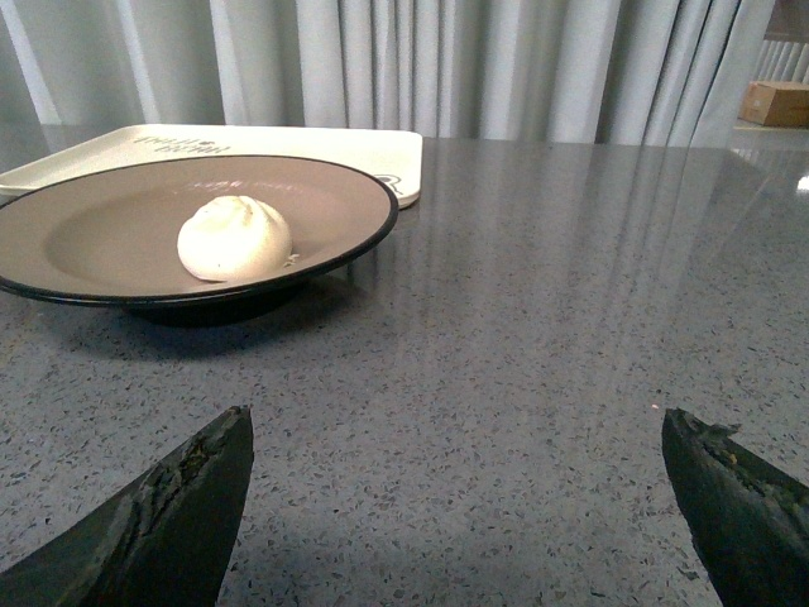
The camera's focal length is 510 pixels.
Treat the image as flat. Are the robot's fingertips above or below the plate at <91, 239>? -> Below.
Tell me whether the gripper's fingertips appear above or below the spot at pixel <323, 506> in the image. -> Above.
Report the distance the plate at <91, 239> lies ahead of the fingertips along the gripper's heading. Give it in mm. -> 200 mm.
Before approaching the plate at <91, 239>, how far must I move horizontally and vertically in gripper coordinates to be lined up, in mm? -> Left by 194 mm; down by 42 mm.
